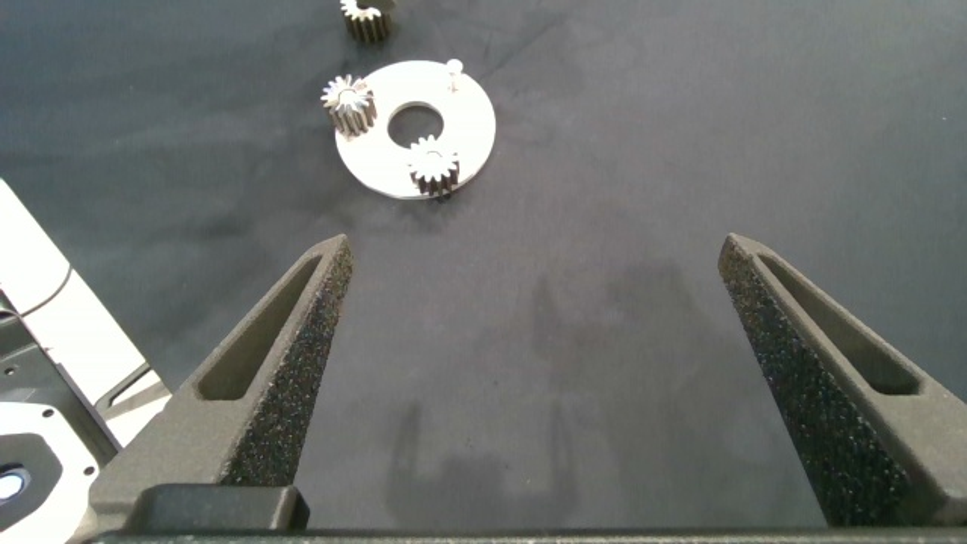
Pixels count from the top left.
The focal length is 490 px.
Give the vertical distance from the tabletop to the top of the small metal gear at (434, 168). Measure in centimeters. 3.0 centimeters.
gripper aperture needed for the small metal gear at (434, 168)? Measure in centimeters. 4.1 centimeters.
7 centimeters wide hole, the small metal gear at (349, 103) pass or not Yep.
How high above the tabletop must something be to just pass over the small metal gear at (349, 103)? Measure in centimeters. 3.9 centimeters.
